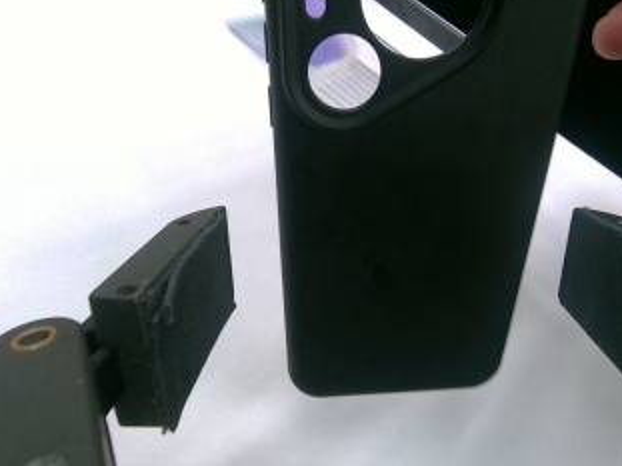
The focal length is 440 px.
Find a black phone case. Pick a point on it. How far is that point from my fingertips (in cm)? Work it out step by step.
Where the fingertips would meet: at (390, 233), depth ≈ 11.2 cm
Black phone case: at (413, 171), depth ≈ 11.7 cm
Forward = object depth − fingertip depth = 11.7 − 11.2 = 0.5 cm
Right of the fingertips ≈ 0.6 cm
Down from the fingertips ≈ -1.7 cm
Distance = √(forward² + right² + down²) = √(0.5² + 0.6² + (-1.7)²) = 1.9 cm
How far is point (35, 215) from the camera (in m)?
0.203
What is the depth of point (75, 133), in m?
0.242
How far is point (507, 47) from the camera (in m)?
0.105
